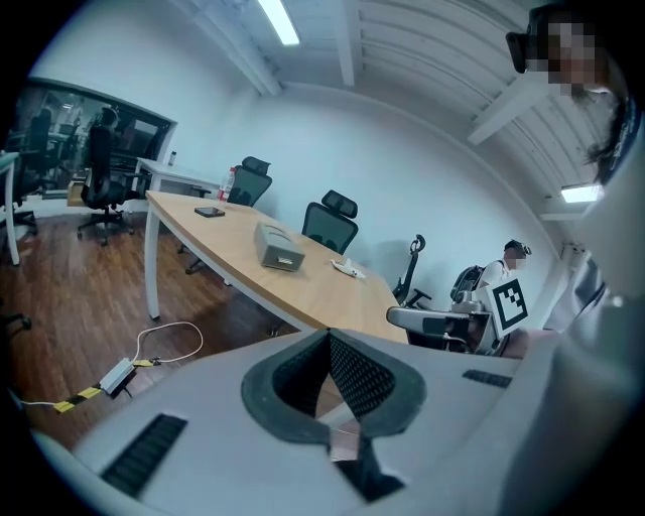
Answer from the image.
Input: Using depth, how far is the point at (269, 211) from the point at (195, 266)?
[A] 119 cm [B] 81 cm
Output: [A] 119 cm
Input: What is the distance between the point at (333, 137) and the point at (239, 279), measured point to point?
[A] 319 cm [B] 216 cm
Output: [B] 216 cm
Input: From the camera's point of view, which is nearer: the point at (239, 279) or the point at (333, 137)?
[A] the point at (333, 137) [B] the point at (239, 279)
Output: [B] the point at (239, 279)
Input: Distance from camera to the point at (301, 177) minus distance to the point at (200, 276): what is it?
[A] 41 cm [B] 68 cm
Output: [B] 68 cm
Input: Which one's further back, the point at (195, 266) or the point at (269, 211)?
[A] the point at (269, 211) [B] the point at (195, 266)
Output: [A] the point at (269, 211)
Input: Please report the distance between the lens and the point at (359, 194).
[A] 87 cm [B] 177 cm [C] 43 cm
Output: [B] 177 cm
